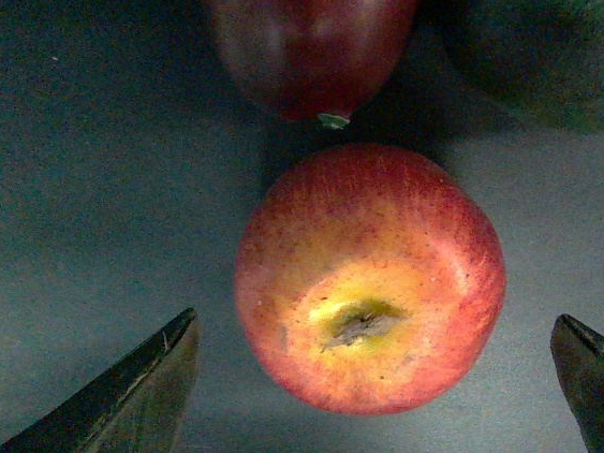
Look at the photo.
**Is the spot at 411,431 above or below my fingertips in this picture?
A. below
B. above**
A

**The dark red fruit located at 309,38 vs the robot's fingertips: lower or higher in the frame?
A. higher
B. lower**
A

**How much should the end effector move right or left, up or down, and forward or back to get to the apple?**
Left 0.1 centimetres, up 0.9 centimetres, forward 0.6 centimetres.

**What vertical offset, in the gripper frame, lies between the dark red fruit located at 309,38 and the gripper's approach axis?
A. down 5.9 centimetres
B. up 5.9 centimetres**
B

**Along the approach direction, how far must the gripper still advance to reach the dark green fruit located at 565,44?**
2.6 centimetres.

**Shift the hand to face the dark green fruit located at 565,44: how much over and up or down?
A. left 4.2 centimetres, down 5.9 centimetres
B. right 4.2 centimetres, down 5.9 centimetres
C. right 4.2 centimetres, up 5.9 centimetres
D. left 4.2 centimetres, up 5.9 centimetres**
C

